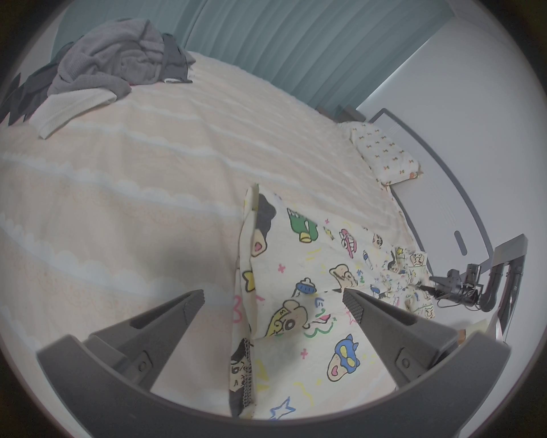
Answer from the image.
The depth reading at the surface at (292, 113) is 19.8 inches.
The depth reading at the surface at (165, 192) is 4.6 inches.
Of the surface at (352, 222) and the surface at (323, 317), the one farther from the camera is the surface at (352, 222).
